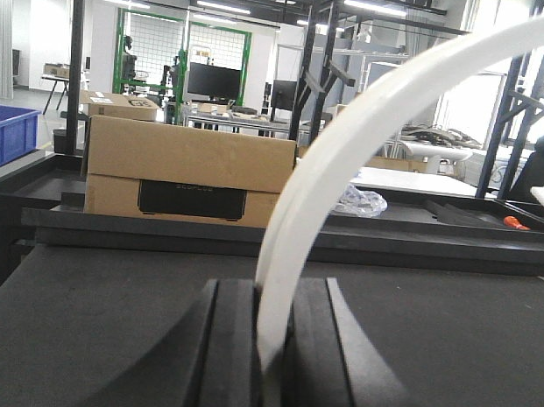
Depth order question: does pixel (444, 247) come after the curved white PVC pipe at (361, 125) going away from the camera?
yes

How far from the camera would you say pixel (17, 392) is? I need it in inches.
Depth: 21.0 in.

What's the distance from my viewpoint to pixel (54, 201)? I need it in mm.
Close to 1252 mm.

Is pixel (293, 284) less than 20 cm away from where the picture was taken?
yes

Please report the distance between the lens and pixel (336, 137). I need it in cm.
Looks like 8.8 cm.

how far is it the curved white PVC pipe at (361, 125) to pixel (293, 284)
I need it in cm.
About 3.5 cm.

